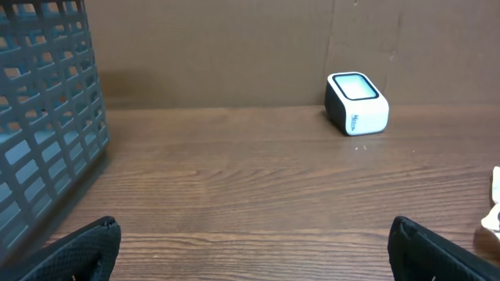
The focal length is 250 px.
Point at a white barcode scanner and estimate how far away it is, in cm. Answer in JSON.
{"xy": [356, 104], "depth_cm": 47.3}
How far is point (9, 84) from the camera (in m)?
0.23
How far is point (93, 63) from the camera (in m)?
0.36
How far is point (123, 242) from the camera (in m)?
0.29
